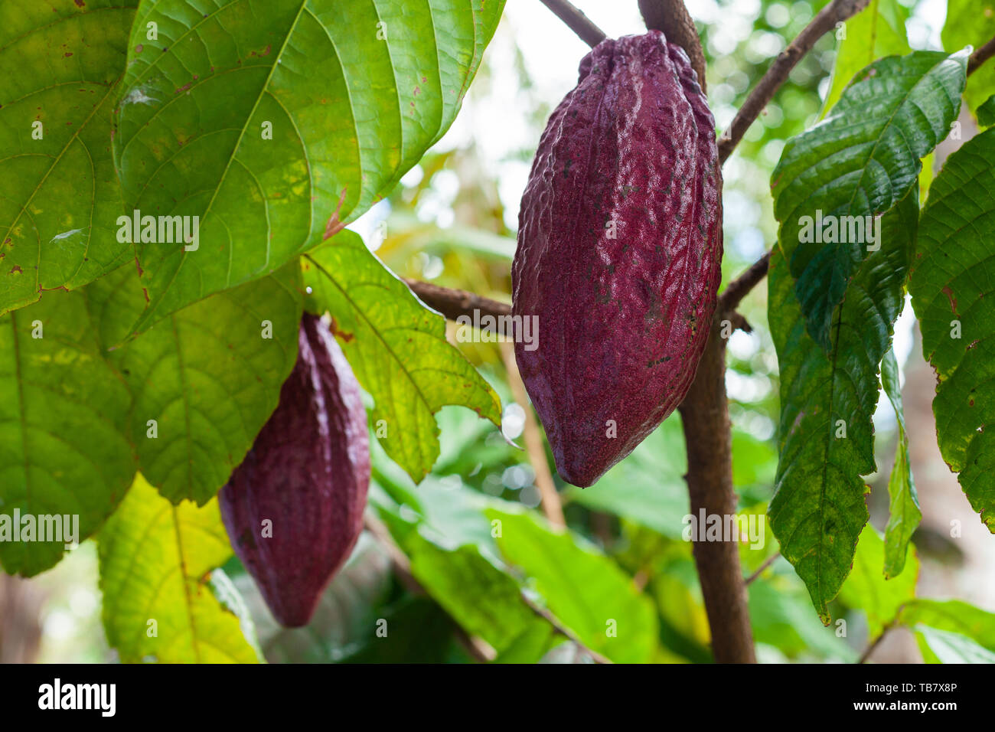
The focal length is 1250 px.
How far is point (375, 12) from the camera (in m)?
0.438
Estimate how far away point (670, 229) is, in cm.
46.6
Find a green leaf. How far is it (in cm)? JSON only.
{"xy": [833, 410], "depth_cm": 48.3}
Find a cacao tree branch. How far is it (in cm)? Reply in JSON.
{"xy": [713, 503], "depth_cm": 62.6}
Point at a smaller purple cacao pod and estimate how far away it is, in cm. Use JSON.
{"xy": [301, 480], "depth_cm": 61.3}
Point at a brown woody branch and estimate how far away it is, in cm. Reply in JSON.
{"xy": [742, 285], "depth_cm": 57.9}
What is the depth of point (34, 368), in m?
0.603
